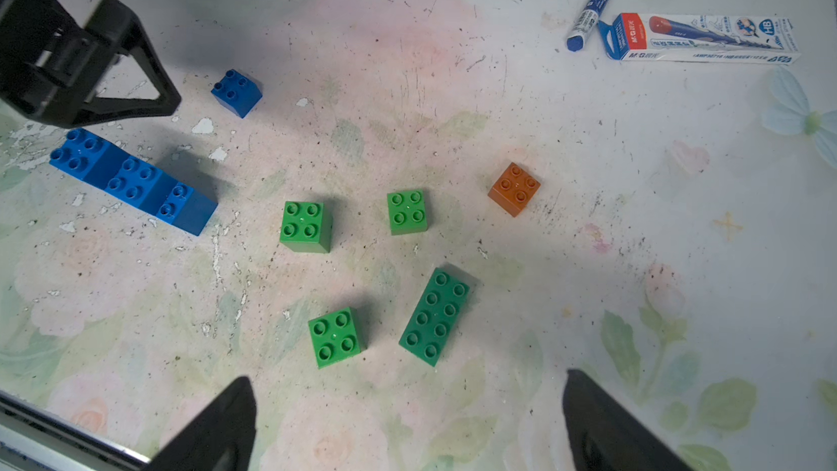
1. Which is safer from a crop that removes the bottom part of the photo, the square green brick near (333, 332) or the orange brick near (515, 187)?
The orange brick
2. Of the two sideways gaps around the pen box near (690, 38), is the gap to the left border the smaller one?
No
